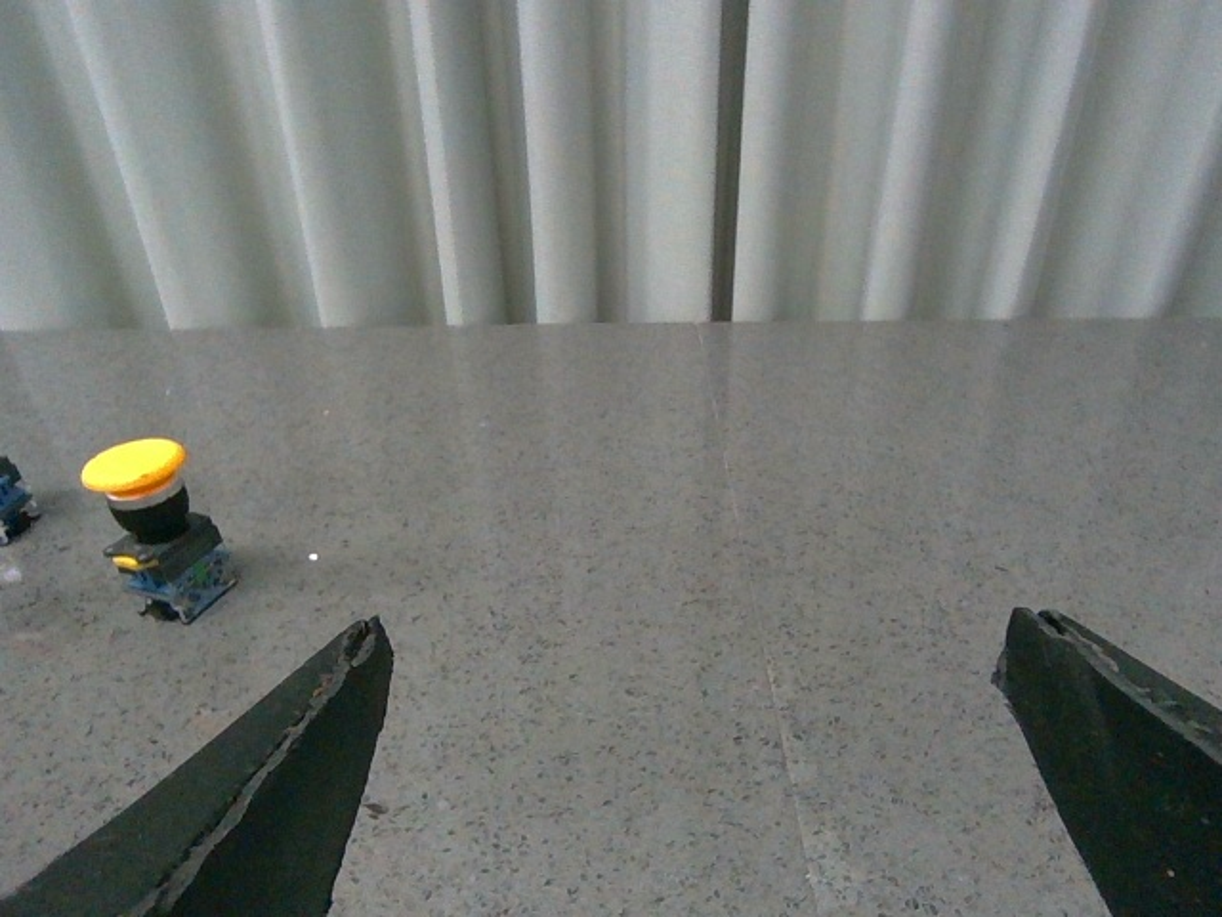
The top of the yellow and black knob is 8 centimeters above the table.
